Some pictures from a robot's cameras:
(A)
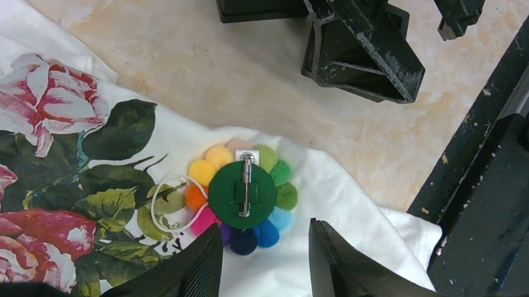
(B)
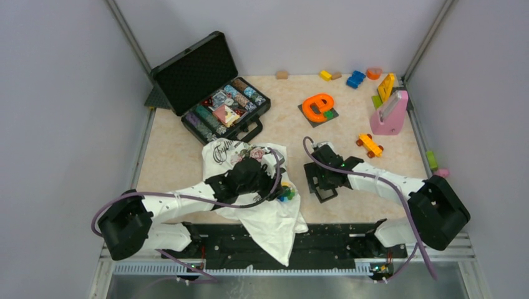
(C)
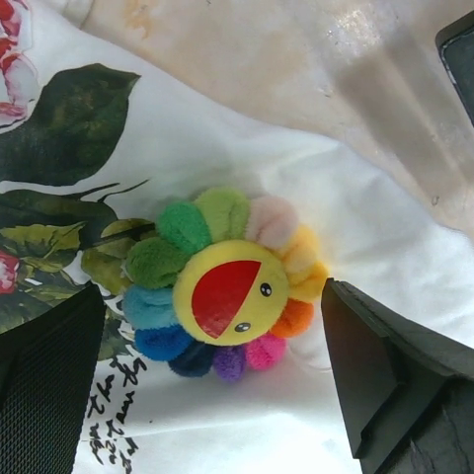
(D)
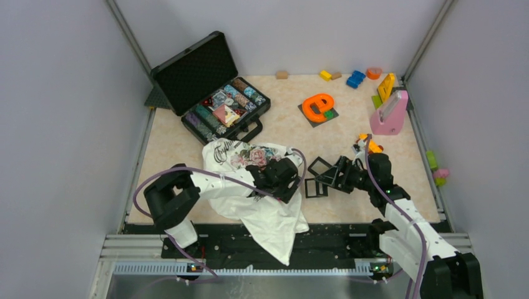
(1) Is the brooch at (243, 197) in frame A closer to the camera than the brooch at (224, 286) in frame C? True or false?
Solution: False
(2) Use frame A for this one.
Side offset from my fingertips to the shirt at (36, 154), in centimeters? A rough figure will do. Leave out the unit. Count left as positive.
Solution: 11
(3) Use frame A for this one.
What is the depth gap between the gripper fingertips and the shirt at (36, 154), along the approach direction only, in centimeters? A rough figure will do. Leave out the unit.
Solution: 3
